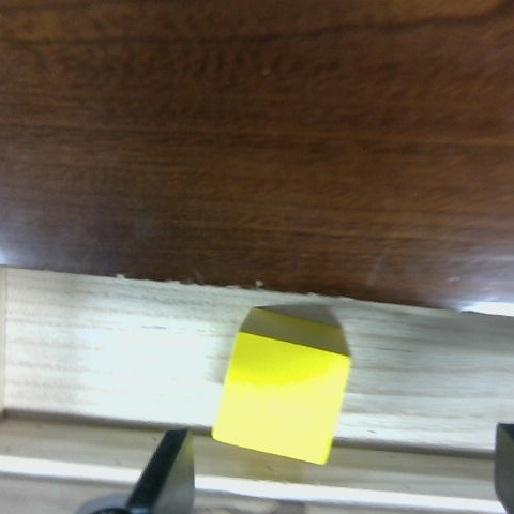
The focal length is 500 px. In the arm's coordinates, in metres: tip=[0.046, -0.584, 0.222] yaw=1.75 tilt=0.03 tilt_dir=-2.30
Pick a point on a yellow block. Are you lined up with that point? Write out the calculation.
Yellow block: pixel (288, 374)
Going straight down, the gripper lands at: (332, 382)
Offset right in the image ≈ -0.019 m
Offset up in the image ≈ 0.003 m
Image right, in the arm's axes = (cos(yaw), sin(yaw)) = (cos(1.75), sin(1.75)) = (-0.178, 0.984)
Image up, in the arm's axes = (-sin(yaw), cos(yaw)) = (-0.984, -0.178)
Move = offset right * image right + offset up * image up = -0.019 * (-0.178, 0.984) + 0.003 * (-0.984, -0.178) = (0.000, -0.019) m
Goal = tip + move = (0.046, -0.584) + (0.000, -0.019) = (0.046, -0.603) m
Length of the move = sqrt(0.000^2 + (-0.019)^2) = 0.019 m
Lined up (within 0.02 m)? 0.019 < 0.02, so yes
